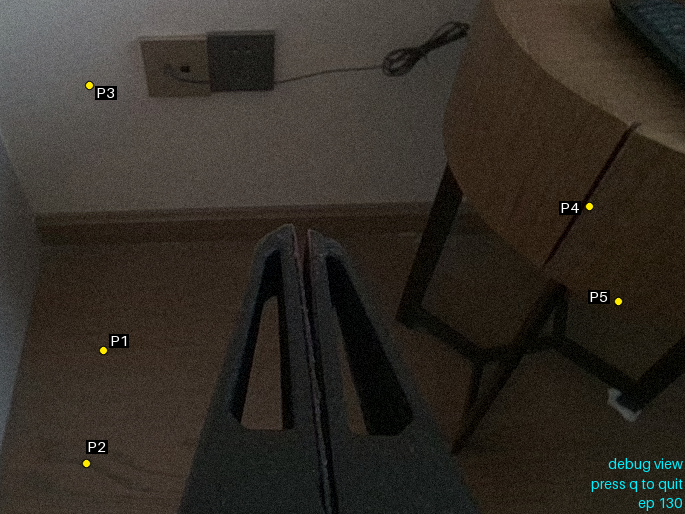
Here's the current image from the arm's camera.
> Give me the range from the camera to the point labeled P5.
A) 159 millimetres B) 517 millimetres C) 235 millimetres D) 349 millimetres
B)
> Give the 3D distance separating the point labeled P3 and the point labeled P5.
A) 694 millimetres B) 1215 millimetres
A)
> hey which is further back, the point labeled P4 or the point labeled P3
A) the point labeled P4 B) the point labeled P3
B)
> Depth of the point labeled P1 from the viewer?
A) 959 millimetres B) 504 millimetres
A)
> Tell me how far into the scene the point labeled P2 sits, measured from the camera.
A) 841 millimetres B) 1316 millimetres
A)
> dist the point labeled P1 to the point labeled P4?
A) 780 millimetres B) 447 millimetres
A)
